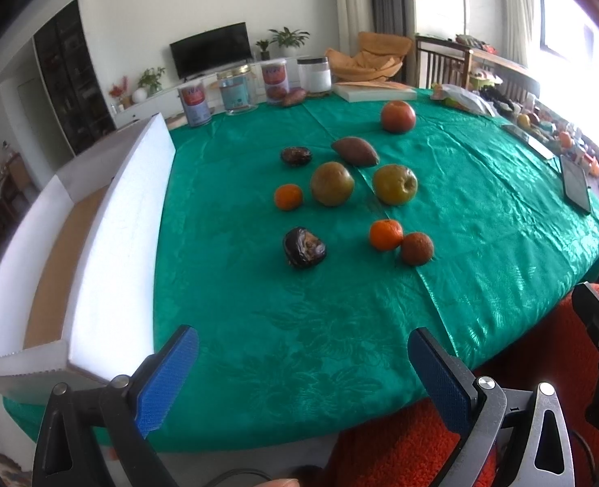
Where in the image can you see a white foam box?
(81, 247)

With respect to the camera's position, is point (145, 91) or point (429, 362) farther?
point (145, 91)

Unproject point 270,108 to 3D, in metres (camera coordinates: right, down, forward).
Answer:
(-0.073, -0.340, 0.569)

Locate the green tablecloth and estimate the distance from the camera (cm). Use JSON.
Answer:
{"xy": [264, 312], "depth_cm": 20.8}

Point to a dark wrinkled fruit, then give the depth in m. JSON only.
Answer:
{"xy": [304, 247], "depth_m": 0.220}

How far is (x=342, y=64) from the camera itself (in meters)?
1.75

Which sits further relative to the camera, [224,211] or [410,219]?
[224,211]

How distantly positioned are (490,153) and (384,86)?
34.8cm

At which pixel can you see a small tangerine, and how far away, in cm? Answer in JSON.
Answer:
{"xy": [288, 196], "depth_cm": 27.9}

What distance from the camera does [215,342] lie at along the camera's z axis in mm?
193

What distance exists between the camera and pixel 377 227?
0.749ft

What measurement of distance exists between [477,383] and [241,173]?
370 mm

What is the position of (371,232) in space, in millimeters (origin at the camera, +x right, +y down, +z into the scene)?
(68, -11, 233)

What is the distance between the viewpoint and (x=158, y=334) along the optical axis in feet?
0.66

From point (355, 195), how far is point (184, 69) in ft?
9.81

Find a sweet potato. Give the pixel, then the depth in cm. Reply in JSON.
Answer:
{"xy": [354, 151], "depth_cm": 31.9}

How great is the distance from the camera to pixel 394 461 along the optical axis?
0.480ft

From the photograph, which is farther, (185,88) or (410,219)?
(185,88)

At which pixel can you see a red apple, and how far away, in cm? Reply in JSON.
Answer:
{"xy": [397, 116], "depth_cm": 38.2}

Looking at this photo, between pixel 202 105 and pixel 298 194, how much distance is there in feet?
1.48

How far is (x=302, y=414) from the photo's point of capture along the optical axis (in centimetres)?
14.9

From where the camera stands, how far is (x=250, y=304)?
21.5 centimetres

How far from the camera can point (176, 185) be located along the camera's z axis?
37.1 centimetres
